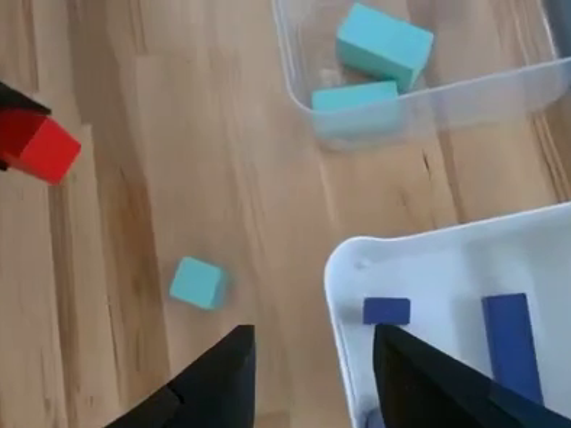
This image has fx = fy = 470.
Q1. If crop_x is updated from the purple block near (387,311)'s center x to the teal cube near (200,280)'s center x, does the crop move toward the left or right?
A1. left

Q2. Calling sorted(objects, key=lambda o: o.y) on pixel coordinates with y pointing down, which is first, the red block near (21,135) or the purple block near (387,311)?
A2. the red block

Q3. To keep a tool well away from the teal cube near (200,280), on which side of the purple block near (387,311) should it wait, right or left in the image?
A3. right

